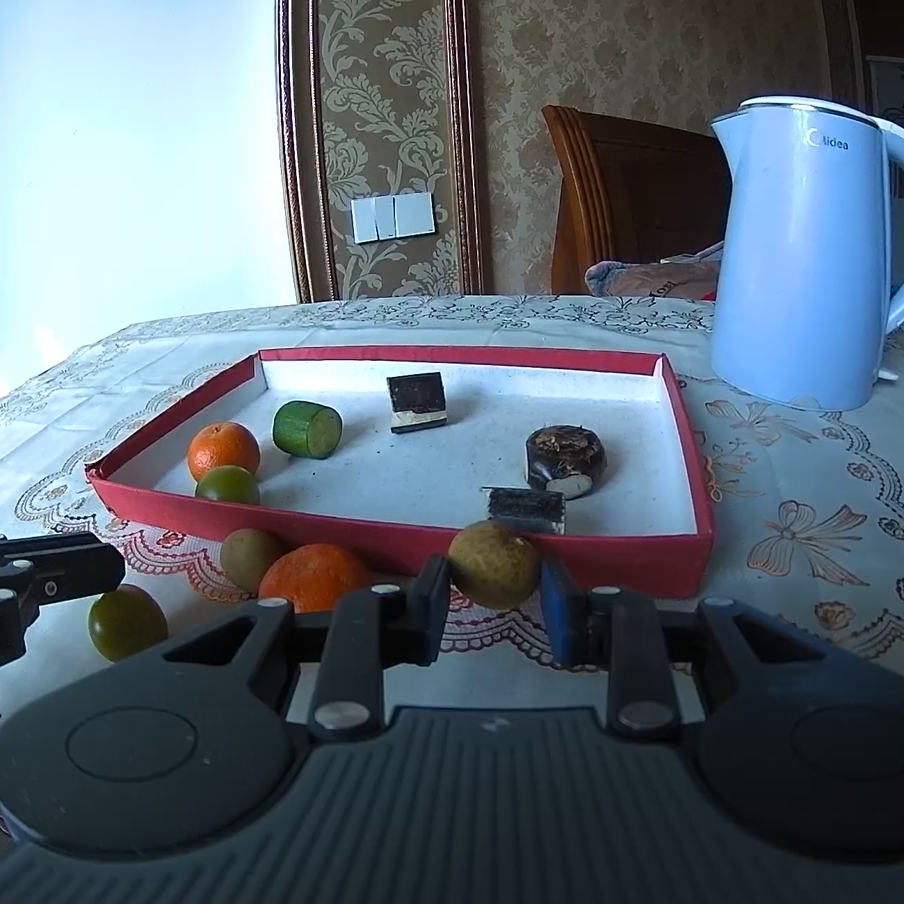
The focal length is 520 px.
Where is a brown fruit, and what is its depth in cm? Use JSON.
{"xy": [494, 564], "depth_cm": 14.0}
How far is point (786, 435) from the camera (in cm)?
30.0
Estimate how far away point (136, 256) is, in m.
0.791
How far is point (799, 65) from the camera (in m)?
1.594
